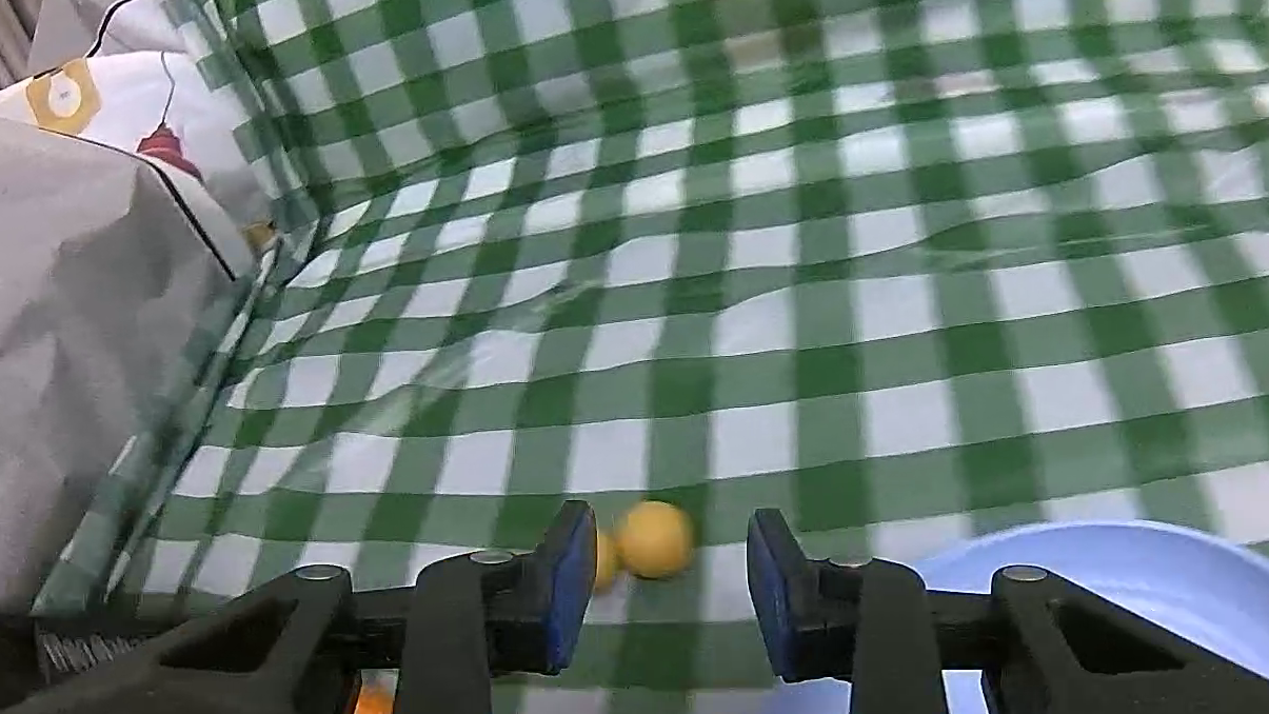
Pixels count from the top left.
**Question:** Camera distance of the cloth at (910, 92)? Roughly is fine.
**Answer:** Around 43 cm.

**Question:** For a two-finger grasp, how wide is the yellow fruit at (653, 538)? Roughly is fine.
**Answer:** I'd say 3 cm.

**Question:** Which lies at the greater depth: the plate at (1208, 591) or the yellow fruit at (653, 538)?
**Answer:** The yellow fruit is further.

